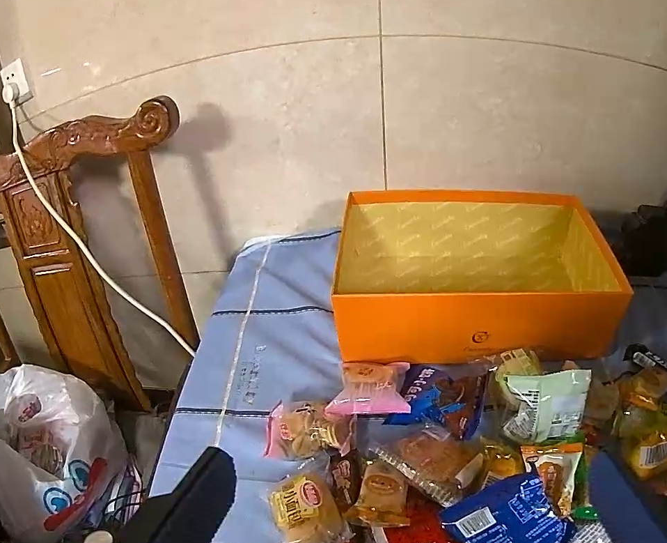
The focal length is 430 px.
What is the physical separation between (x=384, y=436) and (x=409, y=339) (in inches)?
4.31

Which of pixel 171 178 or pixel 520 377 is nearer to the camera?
pixel 520 377

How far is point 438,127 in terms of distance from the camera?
22.55 inches

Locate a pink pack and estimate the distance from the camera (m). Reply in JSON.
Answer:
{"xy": [372, 393], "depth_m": 0.402}

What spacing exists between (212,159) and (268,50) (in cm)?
20.0

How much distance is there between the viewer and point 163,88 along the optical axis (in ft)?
1.91

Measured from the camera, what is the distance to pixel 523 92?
0.51 metres

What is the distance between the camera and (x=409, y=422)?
40.9 cm

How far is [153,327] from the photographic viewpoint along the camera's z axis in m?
0.94

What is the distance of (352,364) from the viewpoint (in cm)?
48.7

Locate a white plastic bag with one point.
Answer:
(34,452)

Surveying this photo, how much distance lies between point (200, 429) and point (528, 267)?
507 millimetres

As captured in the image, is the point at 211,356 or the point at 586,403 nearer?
the point at 586,403

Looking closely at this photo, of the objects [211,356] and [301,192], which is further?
[301,192]

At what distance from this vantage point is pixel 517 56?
1.581ft

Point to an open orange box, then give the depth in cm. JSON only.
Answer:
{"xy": [480, 320], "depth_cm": 42.5}

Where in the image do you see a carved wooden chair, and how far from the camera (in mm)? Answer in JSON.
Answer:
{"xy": [71, 305], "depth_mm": 671}

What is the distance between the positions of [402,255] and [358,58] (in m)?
0.29

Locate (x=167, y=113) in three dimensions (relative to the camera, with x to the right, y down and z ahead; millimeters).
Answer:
(-208, -196, 475)

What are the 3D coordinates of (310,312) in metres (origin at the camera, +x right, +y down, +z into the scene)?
(-0.031, 0.055, 0.578)

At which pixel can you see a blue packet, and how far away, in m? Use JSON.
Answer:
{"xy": [507, 529], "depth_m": 0.264}

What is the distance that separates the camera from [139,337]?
982 millimetres
